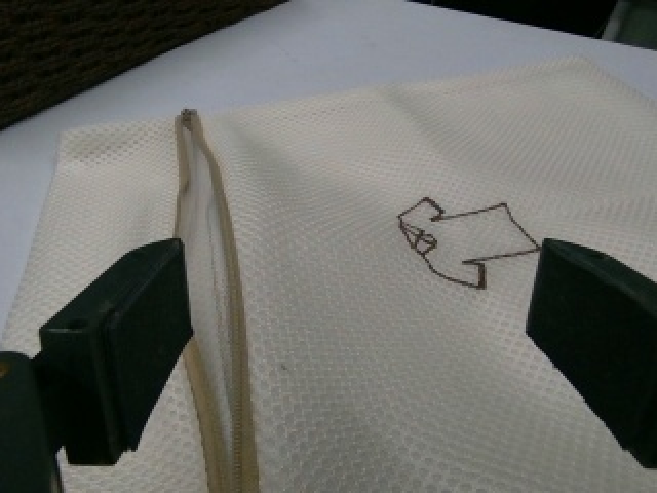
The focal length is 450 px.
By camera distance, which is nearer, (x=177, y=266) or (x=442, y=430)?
(x=177, y=266)

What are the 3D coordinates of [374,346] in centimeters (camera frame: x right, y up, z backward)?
(1.8, -3.9, -17.3)

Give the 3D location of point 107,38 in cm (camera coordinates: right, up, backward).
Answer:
(-16.3, 15.4, -32.4)

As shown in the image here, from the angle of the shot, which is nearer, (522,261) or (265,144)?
(522,261)

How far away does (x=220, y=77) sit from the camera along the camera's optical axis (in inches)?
13.56

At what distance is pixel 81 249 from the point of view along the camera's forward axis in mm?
211

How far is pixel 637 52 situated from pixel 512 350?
34.1 cm

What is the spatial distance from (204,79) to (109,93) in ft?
0.230

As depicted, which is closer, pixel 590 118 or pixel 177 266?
pixel 177 266

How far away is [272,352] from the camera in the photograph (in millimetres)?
165

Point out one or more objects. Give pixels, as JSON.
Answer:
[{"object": "cream mesh bag", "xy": [368, 339]}]

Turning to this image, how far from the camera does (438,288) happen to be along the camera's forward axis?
0.195 meters

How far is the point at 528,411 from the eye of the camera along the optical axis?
6.21 inches

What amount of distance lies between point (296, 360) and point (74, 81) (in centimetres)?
28.1

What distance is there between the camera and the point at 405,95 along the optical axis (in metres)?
0.313

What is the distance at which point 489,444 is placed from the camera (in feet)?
0.490

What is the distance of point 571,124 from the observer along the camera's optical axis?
0.287 meters

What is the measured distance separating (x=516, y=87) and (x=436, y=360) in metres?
0.236
